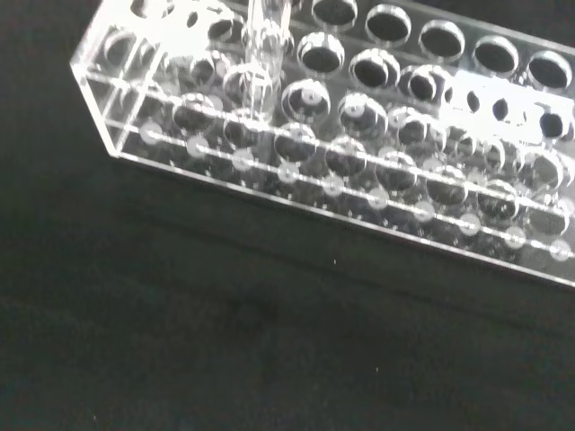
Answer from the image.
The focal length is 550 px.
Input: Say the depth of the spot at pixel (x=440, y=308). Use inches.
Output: 10.5
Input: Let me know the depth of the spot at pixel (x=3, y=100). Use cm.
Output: 28.0
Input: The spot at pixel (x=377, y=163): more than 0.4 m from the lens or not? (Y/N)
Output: N
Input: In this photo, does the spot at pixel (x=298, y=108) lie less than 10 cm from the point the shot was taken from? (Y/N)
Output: N
